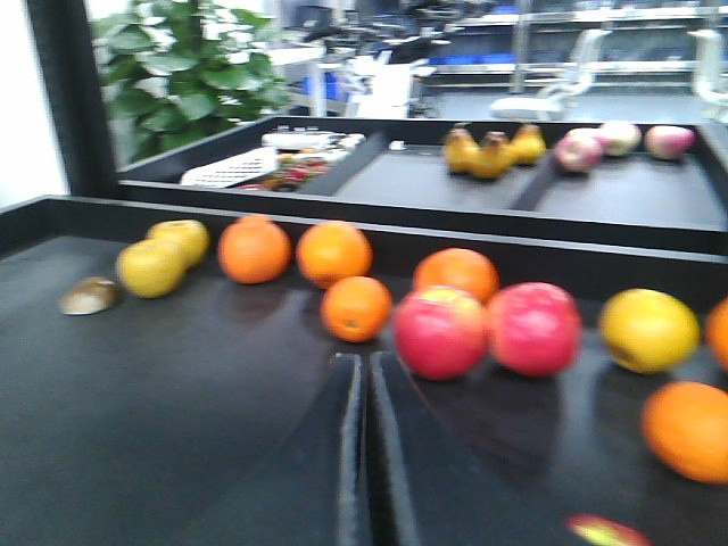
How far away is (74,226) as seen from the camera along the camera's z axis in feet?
3.29

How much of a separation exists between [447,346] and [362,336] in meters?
0.12

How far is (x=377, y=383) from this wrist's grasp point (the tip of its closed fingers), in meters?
0.02

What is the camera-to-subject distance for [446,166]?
131.3cm

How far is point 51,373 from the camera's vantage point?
612 millimetres

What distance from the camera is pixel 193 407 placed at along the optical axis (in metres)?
0.55

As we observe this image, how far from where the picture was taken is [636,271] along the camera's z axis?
67.6 cm

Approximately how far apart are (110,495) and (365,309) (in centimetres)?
28.9

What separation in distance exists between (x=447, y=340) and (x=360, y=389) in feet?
1.44

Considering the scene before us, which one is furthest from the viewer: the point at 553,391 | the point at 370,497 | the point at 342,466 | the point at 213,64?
the point at 213,64

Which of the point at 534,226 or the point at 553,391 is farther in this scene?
the point at 534,226

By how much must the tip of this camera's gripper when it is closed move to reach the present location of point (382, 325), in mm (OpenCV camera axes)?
(25, 48, 518)

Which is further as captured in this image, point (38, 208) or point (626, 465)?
point (38, 208)

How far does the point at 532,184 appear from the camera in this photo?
1.05m

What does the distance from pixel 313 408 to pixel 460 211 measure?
0.77m

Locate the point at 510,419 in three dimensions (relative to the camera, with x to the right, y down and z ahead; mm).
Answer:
(135, 147, 515)

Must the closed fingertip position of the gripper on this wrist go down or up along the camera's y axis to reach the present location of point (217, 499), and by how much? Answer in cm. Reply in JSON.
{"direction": "down", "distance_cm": 15.8}

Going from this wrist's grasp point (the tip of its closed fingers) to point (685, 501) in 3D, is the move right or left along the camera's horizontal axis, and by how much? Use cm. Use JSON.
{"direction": "right", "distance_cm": 24.2}

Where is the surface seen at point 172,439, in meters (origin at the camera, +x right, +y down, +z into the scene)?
(-0.167, 0.163, 0.509)

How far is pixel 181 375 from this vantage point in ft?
1.97

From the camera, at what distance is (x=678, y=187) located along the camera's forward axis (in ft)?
3.59

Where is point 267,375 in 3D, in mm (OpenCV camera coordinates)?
(-97, 125, 594)

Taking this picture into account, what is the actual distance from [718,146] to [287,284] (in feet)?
2.87

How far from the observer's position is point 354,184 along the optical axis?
1.21 meters

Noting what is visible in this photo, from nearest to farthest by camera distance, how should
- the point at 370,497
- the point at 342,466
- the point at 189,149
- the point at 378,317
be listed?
the point at 342,466 → the point at 370,497 → the point at 378,317 → the point at 189,149

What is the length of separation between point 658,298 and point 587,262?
157 millimetres

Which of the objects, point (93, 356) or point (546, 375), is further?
point (93, 356)
